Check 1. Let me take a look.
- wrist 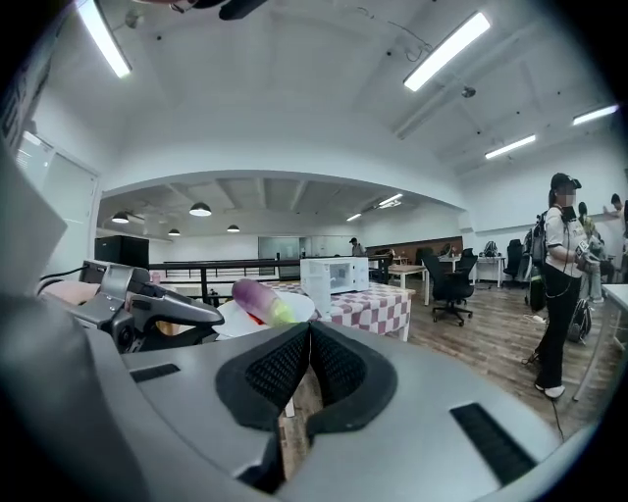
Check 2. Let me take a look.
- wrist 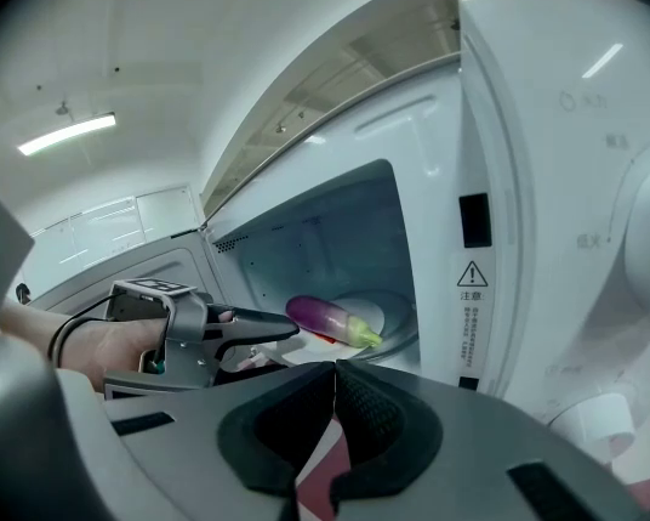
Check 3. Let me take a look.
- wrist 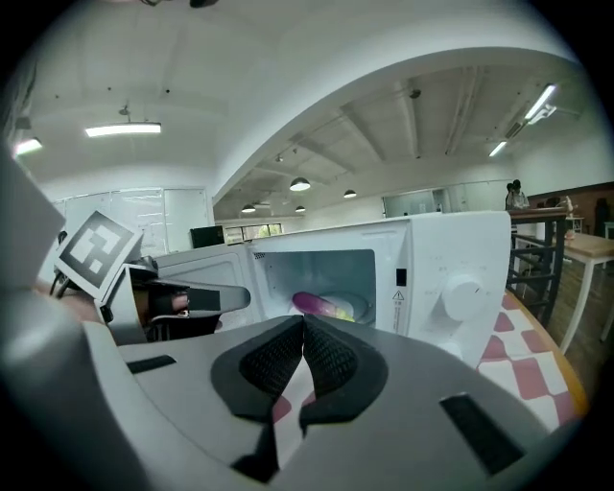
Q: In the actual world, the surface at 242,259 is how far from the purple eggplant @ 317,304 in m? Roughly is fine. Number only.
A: 0.2
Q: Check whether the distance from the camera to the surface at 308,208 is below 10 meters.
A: yes
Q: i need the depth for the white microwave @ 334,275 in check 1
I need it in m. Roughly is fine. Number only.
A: 1.3
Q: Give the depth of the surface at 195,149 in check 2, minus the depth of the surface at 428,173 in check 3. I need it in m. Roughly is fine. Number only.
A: -1.3
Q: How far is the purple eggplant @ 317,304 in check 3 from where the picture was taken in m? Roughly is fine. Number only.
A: 0.3
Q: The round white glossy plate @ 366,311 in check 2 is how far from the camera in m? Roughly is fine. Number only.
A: 0.3
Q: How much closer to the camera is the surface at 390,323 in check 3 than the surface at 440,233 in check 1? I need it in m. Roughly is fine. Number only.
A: 3.9
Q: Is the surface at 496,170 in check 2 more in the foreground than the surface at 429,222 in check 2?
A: yes
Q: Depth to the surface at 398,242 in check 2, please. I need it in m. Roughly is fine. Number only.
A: 0.3
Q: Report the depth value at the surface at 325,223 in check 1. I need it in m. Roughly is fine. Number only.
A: 7.0
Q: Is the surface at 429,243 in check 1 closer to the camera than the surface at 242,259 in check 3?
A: no
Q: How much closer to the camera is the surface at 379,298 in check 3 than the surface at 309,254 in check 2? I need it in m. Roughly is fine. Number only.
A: 0.3
